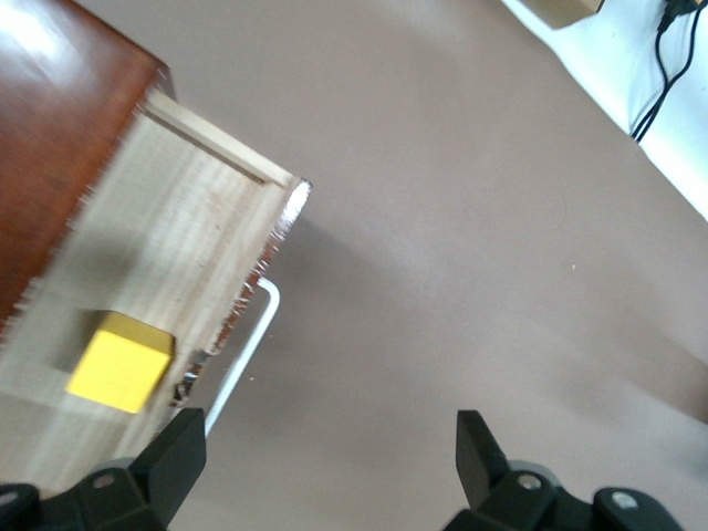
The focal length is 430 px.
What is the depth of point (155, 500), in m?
0.12
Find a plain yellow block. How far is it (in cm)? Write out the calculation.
Pixel: (120, 362)
Opposite edges: (103, 404), (143, 323)
Size in the image = sqrt((143 - 103)**2 + (404 - 323)**2) = 90 px
Real size ~ 6.3 cm
Distance from the camera = focal length * real size / size in the image = 430 * 6.3 / 90 = 30.1 cm
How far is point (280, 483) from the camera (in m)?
0.55
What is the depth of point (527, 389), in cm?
66.7
